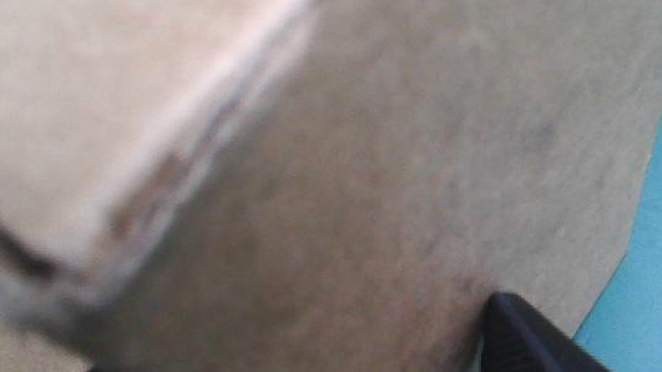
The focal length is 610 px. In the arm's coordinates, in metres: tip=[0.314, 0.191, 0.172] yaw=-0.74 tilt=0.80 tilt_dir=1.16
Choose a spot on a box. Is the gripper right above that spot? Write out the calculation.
Box: at (384, 152)
Spot straight below the gripper: (352, 335)
Error right in the image ~ 0.022 m
Error up in the image ~ 0.012 m
Image right, in the arm's axes = (cos(yaw), sin(yaw)) = (cos(-0.74), sin(-0.74)) = (0.738, -0.674)
Image up, in the arm's axes = (-sin(yaw), cos(yaw)) = (0.674, 0.738)
Move = error right * image right + error up * image up = 0.022 * (0.738, -0.674) + 0.012 * (0.674, 0.738) = (0.024, -0.006) m
New position = tip + move = (0.314, 0.191) + (0.024, -0.006) = (0.338, 0.185) m
Length of the move = sqrt(0.024**2 + (-0.006)**2) = 0.025 m
Lined up (within 0.02 m)? 0.025 >= 0.02, so no
